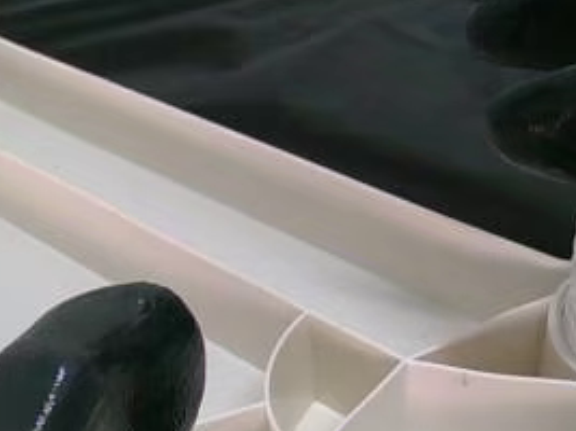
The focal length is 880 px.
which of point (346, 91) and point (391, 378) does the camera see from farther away point (346, 91)
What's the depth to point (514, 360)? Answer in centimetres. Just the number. 22
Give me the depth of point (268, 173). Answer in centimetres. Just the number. 29
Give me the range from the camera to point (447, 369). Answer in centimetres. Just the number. 20
